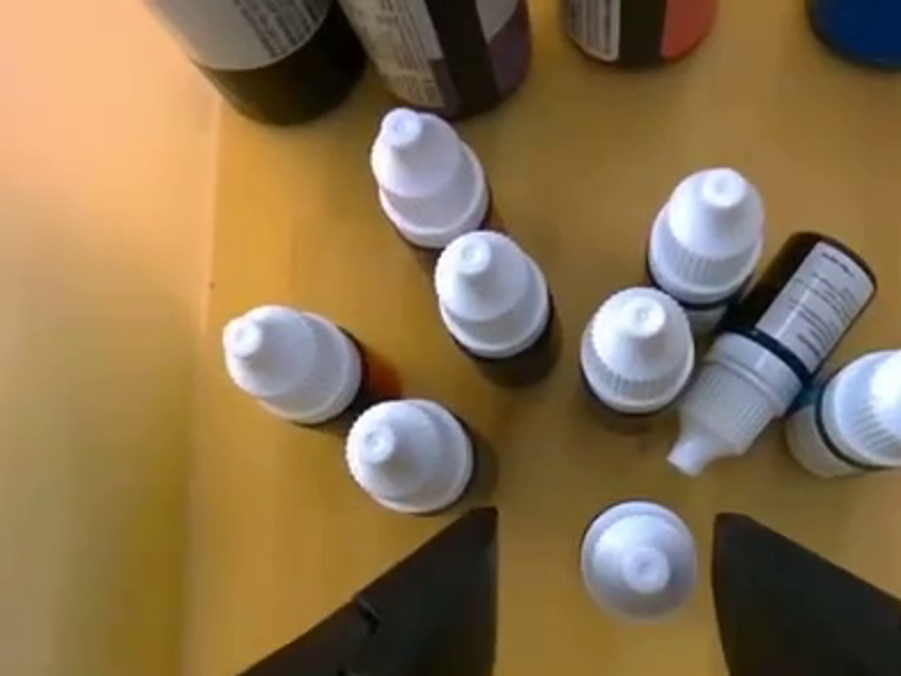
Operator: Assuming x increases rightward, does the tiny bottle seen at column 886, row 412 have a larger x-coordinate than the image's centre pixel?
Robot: yes
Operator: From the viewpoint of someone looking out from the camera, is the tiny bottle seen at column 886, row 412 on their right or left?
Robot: right
